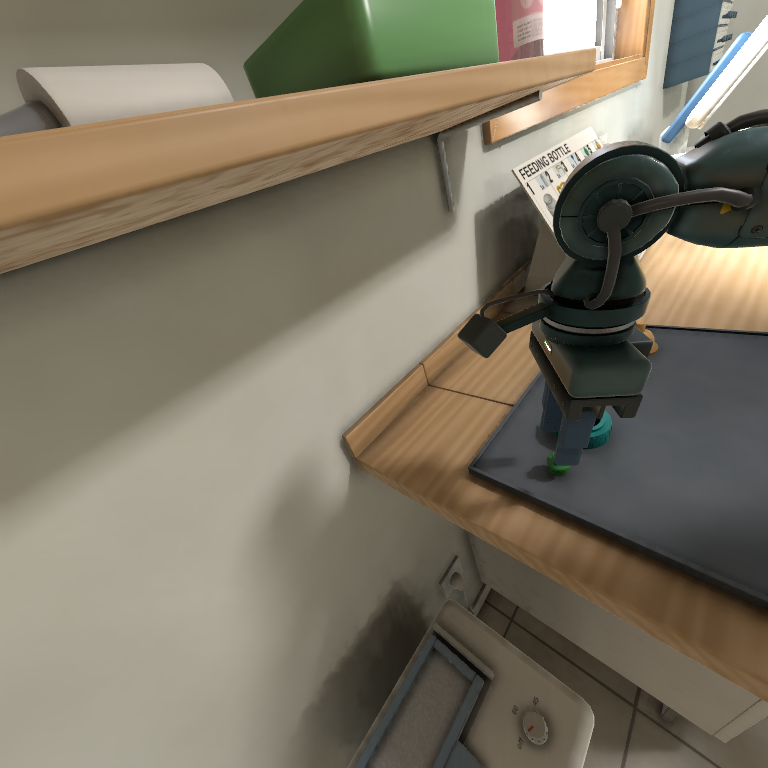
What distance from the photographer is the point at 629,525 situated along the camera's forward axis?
0.286 metres

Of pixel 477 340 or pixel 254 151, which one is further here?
pixel 477 340

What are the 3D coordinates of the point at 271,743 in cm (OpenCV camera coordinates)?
(-17.0, 54.2, 47.7)

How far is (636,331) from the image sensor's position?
24.9 centimetres

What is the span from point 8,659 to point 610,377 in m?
0.502

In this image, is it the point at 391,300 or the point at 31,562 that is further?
the point at 391,300

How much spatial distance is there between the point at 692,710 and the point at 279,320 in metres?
1.071

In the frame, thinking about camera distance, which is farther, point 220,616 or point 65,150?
point 220,616

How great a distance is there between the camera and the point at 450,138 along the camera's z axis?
49.9 centimetres

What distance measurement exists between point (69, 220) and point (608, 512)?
0.420 m

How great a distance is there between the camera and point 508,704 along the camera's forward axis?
44.6 cm

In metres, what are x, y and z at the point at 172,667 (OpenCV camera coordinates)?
(-0.231, 0.310, 0.346)

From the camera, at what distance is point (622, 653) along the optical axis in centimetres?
68.3

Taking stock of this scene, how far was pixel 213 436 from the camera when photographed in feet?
1.080

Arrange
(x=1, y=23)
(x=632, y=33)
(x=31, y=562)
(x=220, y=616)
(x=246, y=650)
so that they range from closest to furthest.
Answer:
(x=1, y=23)
(x=31, y=562)
(x=220, y=616)
(x=246, y=650)
(x=632, y=33)

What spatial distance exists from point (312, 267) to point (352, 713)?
82.1 cm

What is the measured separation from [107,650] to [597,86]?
1.446 meters

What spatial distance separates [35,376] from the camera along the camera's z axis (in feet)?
0.758

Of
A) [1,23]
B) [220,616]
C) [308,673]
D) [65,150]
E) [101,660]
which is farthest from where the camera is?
[308,673]

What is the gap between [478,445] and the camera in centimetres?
42.2

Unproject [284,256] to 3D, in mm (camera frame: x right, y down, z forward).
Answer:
(-109, -139, 346)

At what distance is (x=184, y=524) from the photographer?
326mm

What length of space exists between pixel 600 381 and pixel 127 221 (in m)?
0.311
